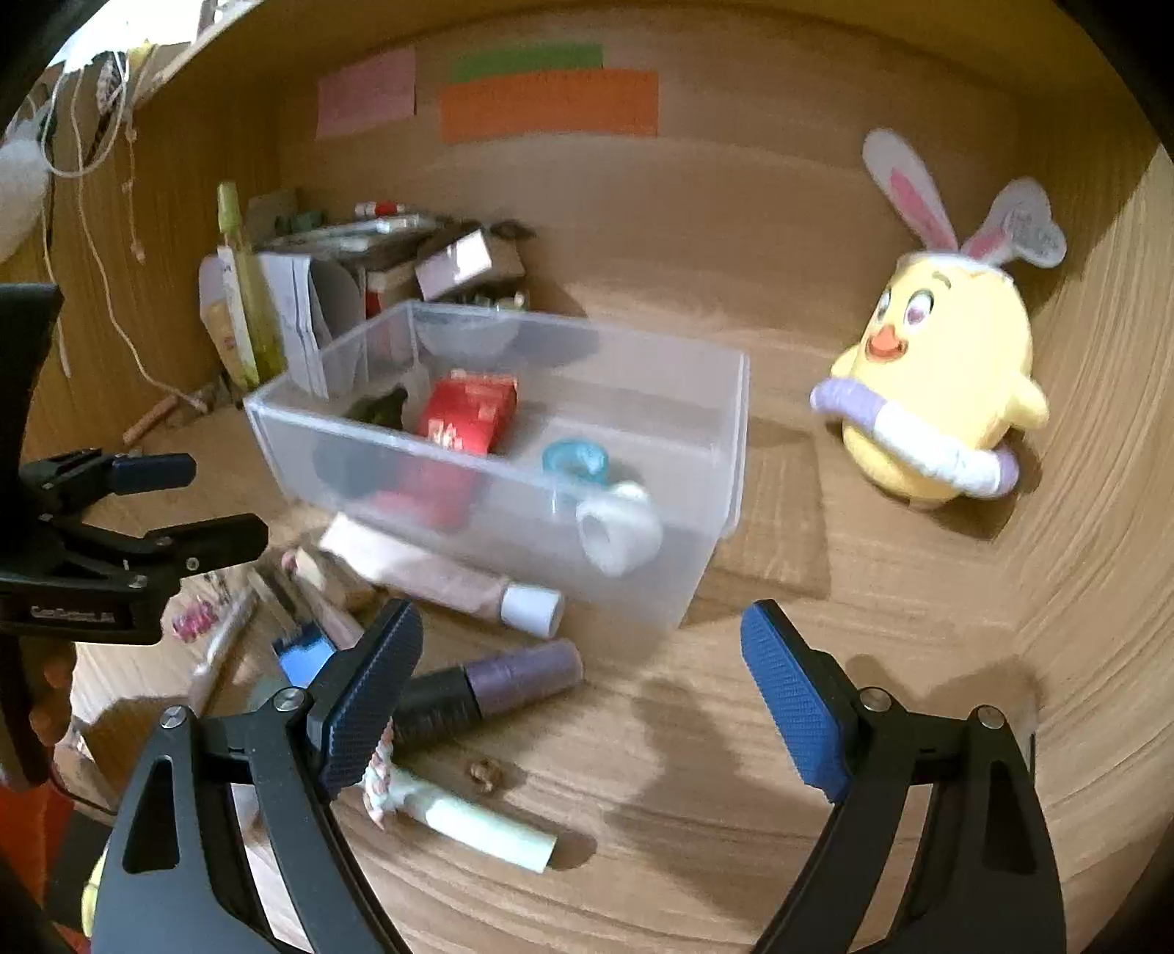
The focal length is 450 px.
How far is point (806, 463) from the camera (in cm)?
30.0
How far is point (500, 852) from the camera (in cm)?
11.2
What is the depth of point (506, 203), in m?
0.358
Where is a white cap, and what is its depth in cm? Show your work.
Position in the image: (532, 610)
Edges: (502, 602), (561, 618)
Span in pixels = sqrt((561 - 502)^2 + (618 - 602)^2) = 61 px
Real span ≈ 2.6 cm
Depth = focal length * real span / span in pixels = 450 * 2.6 / 61 = 19.2 cm
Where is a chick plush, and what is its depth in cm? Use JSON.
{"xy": [935, 382], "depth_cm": 19.7}
